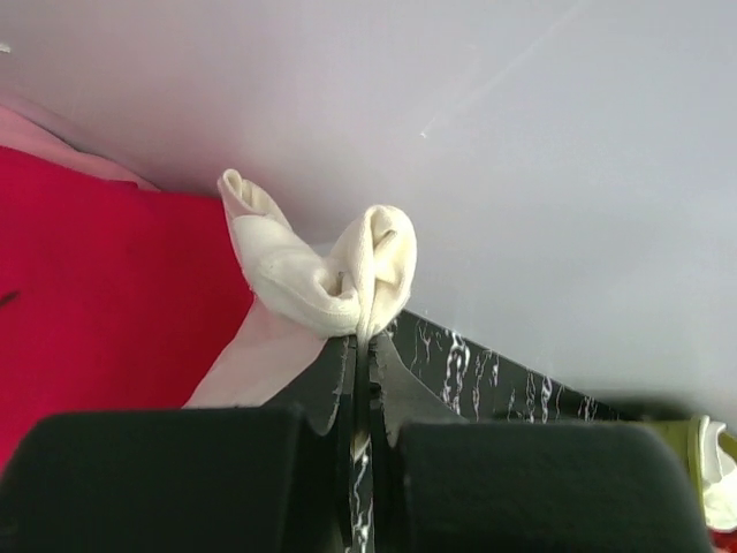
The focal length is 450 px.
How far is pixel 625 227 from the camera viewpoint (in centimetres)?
30.5

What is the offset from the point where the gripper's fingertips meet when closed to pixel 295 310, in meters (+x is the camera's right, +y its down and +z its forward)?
(-0.021, -0.010, -0.014)

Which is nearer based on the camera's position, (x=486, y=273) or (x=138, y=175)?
(x=138, y=175)

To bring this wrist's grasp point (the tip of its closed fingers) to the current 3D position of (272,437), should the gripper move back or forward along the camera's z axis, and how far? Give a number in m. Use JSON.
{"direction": "back", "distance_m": 0.115}

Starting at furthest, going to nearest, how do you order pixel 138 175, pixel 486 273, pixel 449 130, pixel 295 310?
pixel 486 273 > pixel 138 175 > pixel 449 130 > pixel 295 310

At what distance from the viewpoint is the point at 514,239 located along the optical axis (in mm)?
349

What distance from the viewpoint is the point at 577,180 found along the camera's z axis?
0.271 meters

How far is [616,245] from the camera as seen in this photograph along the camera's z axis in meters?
0.329

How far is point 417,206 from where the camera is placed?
0.334 m

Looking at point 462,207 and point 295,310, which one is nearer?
point 295,310

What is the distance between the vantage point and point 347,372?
0.101 meters

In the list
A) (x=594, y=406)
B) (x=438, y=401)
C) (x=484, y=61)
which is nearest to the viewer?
(x=438, y=401)

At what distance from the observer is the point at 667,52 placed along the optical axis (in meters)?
0.187

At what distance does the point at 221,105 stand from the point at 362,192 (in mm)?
112

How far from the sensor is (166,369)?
12.22 inches

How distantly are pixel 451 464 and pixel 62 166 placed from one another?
0.344 meters

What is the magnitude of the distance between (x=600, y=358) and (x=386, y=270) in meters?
0.544

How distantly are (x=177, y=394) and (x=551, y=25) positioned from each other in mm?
307

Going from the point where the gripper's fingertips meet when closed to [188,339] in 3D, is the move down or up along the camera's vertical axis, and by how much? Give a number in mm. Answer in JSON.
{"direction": "down", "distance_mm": 23}

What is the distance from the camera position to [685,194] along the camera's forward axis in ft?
0.864

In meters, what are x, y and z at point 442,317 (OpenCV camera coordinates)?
(0.089, 0.045, 0.550)

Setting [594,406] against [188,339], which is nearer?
[188,339]

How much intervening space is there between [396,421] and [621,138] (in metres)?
0.228

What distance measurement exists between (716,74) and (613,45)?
48 mm

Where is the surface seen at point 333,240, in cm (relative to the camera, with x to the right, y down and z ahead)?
(-3.4, -3.7, 41.4)

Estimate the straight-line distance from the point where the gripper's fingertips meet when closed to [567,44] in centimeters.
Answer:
15.5

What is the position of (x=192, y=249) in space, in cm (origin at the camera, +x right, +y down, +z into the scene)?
(-13.5, -2.4, 34.1)
